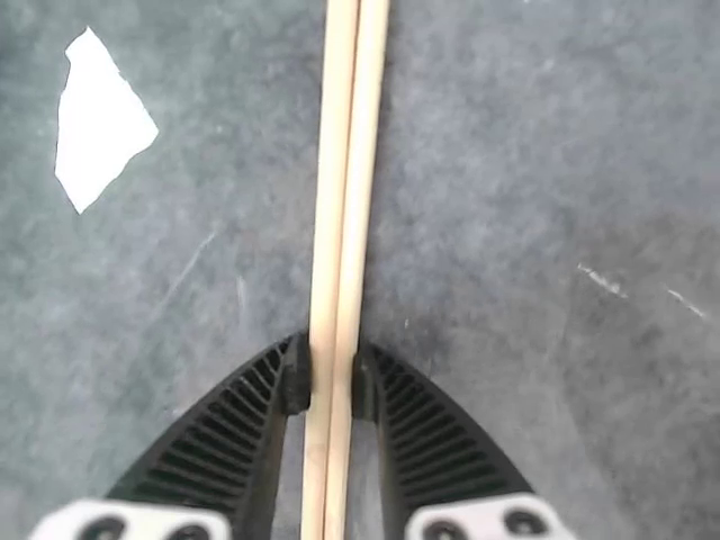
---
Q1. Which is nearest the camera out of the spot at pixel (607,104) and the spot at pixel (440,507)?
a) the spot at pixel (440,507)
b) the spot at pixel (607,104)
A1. a

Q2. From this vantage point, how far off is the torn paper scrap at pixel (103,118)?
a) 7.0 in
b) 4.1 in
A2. b

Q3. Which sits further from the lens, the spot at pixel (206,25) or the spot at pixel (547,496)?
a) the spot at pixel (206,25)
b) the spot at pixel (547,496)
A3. b

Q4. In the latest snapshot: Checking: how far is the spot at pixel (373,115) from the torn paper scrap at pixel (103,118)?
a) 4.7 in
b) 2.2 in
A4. b

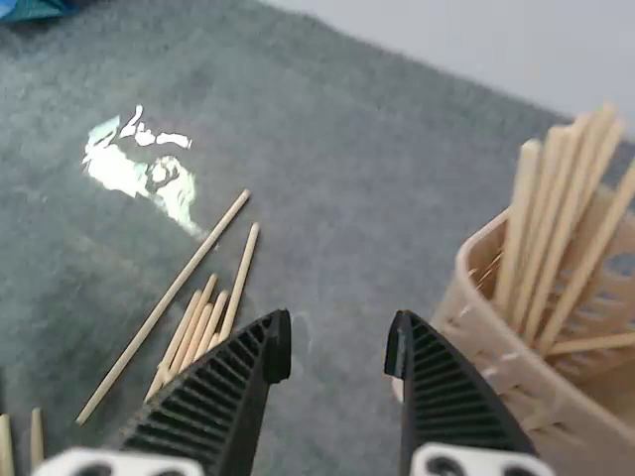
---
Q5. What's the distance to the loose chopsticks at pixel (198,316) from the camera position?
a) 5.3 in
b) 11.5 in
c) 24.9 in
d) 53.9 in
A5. b

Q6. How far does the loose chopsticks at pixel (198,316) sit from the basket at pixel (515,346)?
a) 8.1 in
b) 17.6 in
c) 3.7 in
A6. a

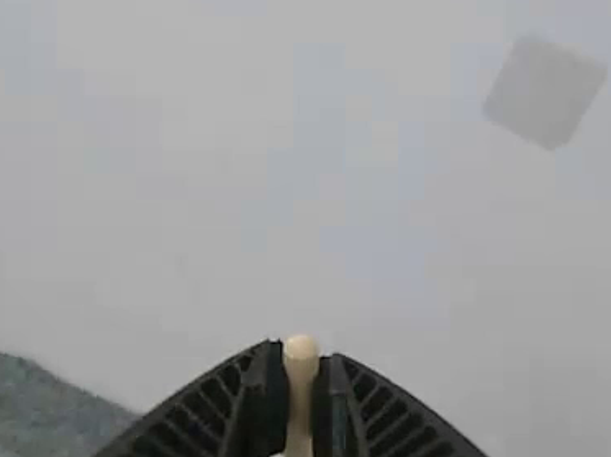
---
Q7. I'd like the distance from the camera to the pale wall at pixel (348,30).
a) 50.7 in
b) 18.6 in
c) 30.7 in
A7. b

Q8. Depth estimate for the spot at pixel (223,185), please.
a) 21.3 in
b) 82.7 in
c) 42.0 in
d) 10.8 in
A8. a

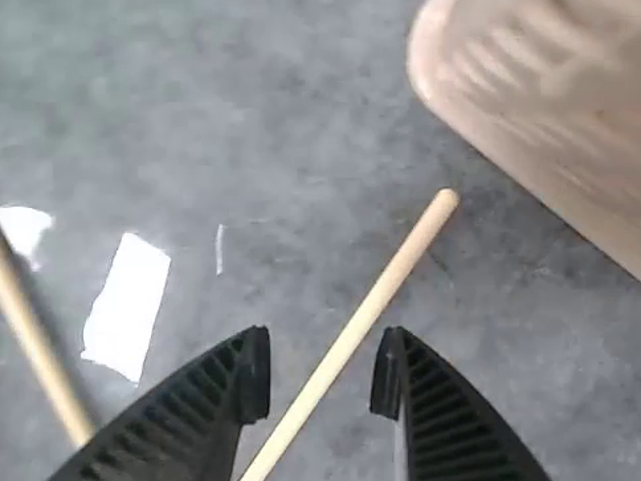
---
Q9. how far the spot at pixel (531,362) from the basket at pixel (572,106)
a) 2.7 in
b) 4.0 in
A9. b

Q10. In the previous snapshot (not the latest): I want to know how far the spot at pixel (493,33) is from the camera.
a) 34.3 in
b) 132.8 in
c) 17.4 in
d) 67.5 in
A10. c

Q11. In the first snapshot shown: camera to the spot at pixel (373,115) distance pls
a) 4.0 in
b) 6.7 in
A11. a

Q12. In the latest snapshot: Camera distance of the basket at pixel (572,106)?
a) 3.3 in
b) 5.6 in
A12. a

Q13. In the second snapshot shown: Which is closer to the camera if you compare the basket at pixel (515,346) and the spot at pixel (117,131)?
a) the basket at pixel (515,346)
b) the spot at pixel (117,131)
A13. a

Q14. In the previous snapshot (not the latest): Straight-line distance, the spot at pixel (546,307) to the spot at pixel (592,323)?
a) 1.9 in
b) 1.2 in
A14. b

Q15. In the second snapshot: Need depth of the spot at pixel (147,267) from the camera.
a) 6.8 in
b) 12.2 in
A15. b

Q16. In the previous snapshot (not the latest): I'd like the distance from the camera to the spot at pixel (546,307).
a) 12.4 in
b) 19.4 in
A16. b

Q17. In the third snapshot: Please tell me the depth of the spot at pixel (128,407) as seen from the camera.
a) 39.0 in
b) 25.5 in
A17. b

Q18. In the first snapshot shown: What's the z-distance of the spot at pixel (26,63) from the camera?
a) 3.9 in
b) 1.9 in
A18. a

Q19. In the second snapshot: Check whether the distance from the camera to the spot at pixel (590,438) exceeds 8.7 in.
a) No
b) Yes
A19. a

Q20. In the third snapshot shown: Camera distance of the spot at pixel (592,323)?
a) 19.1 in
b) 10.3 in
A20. a

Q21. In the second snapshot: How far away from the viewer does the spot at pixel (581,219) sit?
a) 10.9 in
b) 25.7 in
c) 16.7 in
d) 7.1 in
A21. d

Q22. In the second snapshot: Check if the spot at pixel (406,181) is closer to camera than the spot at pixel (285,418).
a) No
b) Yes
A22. a

